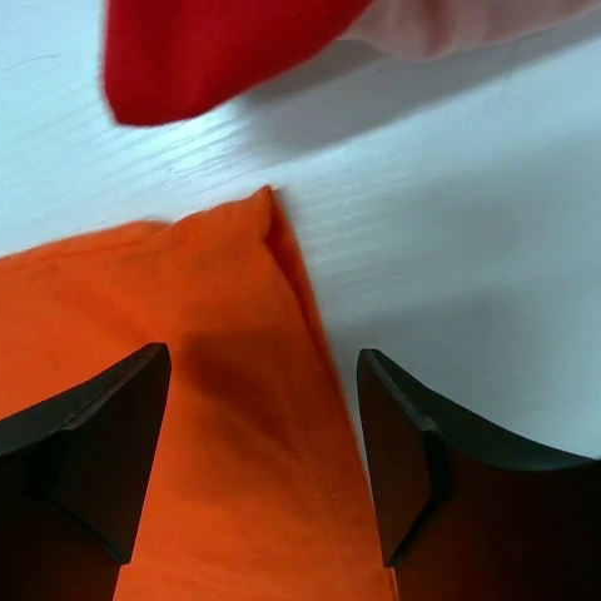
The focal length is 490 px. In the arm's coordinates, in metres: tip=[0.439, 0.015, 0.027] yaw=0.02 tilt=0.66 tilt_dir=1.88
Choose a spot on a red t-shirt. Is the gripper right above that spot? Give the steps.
Red t-shirt: pixel (219, 50)
Going straight down, the gripper lands at: (270, 349)
Gap right in the picture ≈ 0.005 m (measured parallel to the ground, though from here the point appears left of the landing spot)
Gap up in the picture ≈ 0.075 m
Picture right, in the arm's axes = (cos(yaw), sin(yaw)) = (cos(0.02), sin(0.02)) = (1.000, 0.020)
Picture up, in the arm's axes = (-sin(yaw), cos(yaw)) = (-0.020, 1.000)
Move = gap right × picture right + gap up × picture up = 0.005 × (1.000, 0.020) + 0.075 × (-0.020, 1.000) = (0.004, 0.075) m
Goal = tip + move = (0.439, 0.015) + (0.004, 0.075) = (0.443, 0.090) m
Length of the move = √(0.004² + 0.075²) = 0.075 m
Lined up (within 0.02 m)? 0.075 ≥ 0.02, so no
